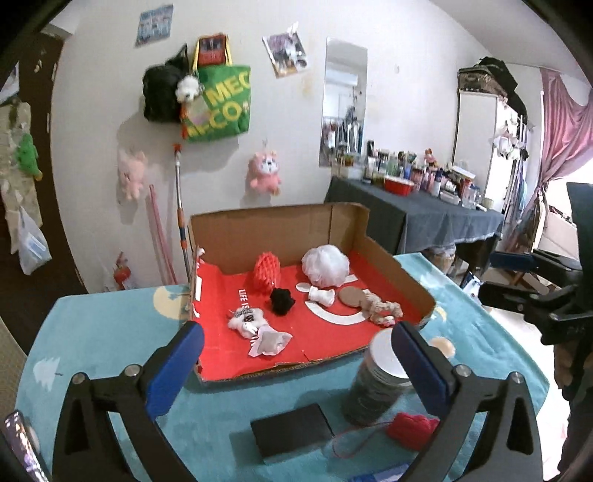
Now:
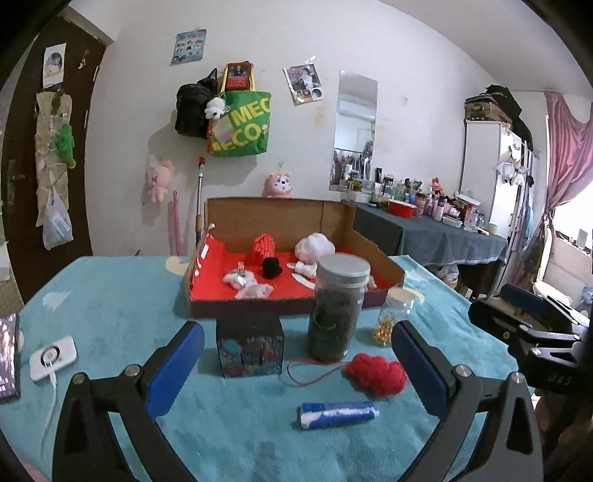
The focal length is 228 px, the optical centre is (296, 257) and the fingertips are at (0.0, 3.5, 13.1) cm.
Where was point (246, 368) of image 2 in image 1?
[287, 450]
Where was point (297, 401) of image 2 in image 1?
[346, 475]
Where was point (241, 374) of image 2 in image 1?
[282, 457]
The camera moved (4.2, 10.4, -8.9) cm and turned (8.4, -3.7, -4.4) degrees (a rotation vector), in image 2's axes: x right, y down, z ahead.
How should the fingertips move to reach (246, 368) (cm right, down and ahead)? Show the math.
Match in image 1: (287, 450)
Lens distortion: too large to triangulate
Depth by eye ≈ 22.3 cm
Right of the camera ≈ -5.5 cm
Down from the camera ≈ 12.1 cm
From the fingertips = (right, down, depth) - fingertips = (-5.5, 12.1, 22.3) - (0.0, 3.5, 13.1) = (-5.5, 8.6, 9.2) cm
Between the fingers? no
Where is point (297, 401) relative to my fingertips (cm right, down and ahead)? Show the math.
Match in image 1: (346, 475)
Lens distortion: too large to triangulate
Depth by eye ≈ 20.6 cm
Right of the camera ≈ 0.1 cm
Down from the camera ≈ 15.2 cm
From the fingertips = (right, down, depth) - fingertips = (0.1, 15.2, 20.6) - (0.0, 3.5, 13.1) = (0.1, 11.7, 7.5) cm
Between the fingers? no
